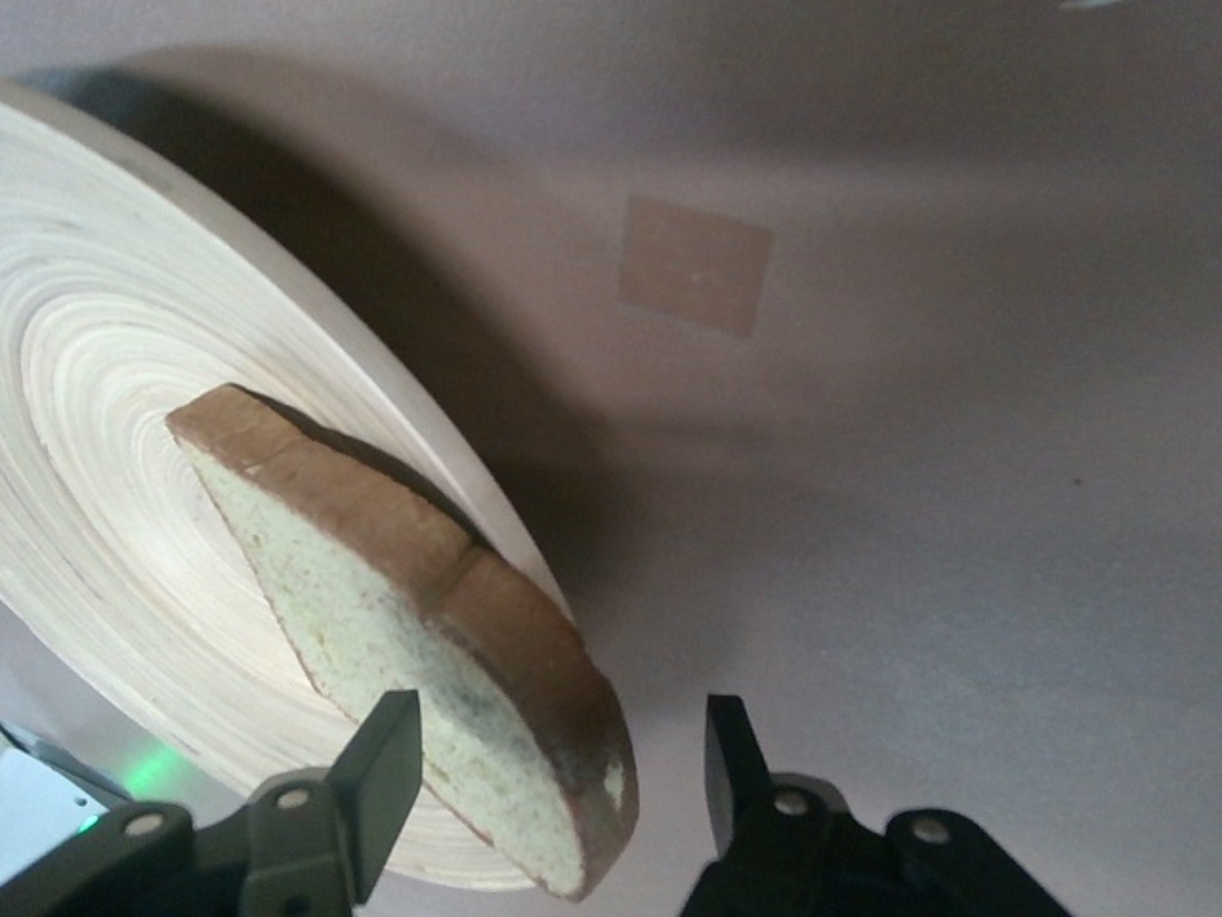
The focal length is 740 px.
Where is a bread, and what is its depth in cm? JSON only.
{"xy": [388, 597], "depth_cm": 15.4}
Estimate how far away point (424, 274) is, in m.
0.176
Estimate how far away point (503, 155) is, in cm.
15.1
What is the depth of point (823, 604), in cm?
18.3
